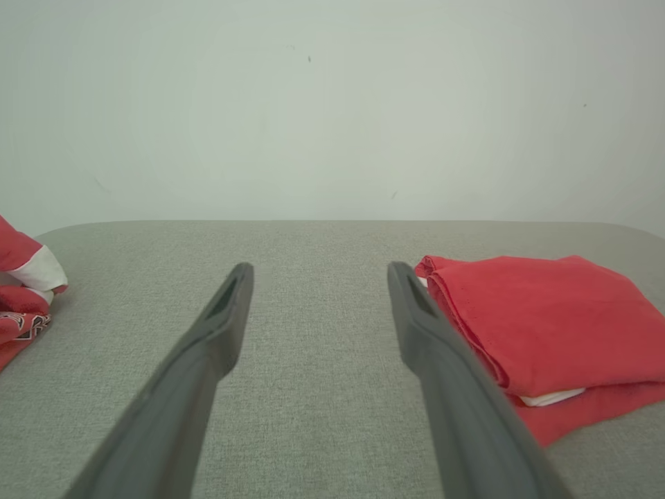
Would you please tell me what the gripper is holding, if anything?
Nothing, it's empty

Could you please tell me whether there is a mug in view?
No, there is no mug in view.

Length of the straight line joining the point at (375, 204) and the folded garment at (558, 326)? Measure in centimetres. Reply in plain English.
Close to 49.0 centimeters.

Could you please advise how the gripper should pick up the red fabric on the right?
Pinch a raised fold or edge gently and lift it slowly so that it doesn't snag or slip.

